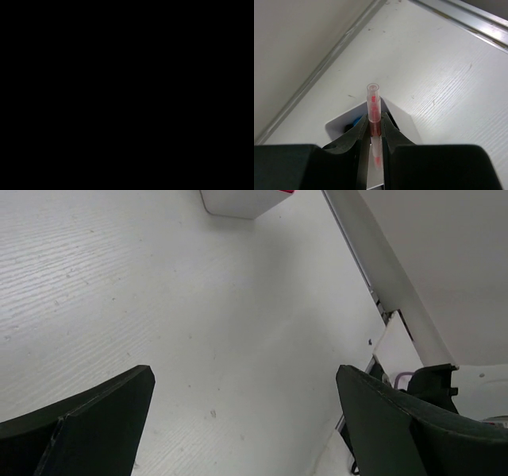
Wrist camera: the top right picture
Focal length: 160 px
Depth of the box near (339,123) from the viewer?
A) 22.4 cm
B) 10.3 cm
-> A)
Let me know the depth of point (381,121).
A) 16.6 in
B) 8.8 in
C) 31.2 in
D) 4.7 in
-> D)
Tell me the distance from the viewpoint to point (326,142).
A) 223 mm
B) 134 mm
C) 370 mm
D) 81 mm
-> C)
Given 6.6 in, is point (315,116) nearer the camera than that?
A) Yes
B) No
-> B)
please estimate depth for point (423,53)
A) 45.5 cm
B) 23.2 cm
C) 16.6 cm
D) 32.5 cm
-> D)
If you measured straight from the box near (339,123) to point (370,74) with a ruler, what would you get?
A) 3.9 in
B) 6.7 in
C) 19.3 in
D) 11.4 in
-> B)
